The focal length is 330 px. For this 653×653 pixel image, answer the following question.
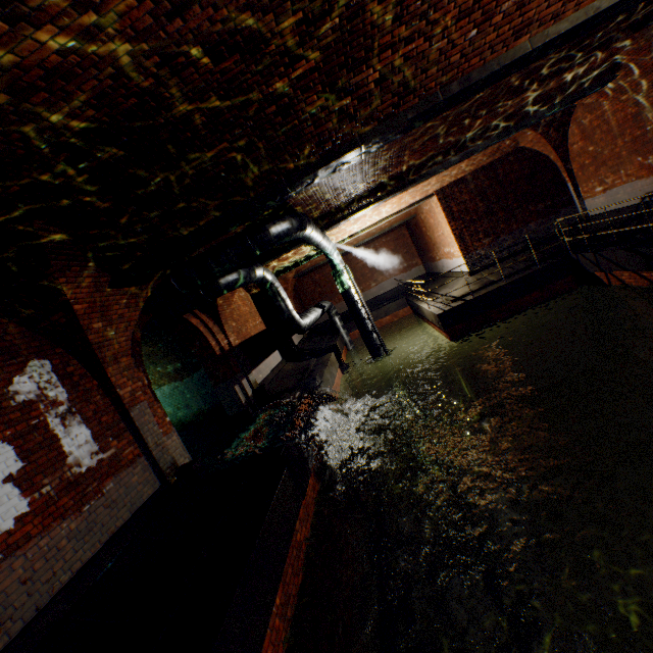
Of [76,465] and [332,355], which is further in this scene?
[332,355]

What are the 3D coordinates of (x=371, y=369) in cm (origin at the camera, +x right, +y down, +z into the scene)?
(325, 311, 2341)

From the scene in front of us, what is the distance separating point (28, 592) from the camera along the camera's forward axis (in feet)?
12.6

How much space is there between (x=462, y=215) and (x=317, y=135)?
11454 millimetres

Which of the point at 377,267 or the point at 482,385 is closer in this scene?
the point at 482,385

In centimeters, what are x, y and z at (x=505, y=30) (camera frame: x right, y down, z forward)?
(223, -368, 406)

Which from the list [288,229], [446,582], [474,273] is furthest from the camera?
[474,273]

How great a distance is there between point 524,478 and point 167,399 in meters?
12.0

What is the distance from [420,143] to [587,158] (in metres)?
8.80

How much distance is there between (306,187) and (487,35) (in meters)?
2.98

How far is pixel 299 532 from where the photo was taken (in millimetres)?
5648

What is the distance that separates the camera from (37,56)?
6.77ft

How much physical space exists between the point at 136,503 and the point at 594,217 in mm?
17276

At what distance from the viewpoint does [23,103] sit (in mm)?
2342

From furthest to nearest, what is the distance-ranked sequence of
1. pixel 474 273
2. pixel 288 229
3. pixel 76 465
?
pixel 474 273 → pixel 288 229 → pixel 76 465

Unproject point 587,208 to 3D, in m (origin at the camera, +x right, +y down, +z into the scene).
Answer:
(10.52, -4.76, 13.18)

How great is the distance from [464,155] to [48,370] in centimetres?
1074

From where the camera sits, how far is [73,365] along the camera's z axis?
5621mm

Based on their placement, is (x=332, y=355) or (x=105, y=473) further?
(x=332, y=355)

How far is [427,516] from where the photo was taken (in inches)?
397

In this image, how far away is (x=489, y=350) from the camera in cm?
1254

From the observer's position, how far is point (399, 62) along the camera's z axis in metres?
3.85

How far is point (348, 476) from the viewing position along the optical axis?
970 cm
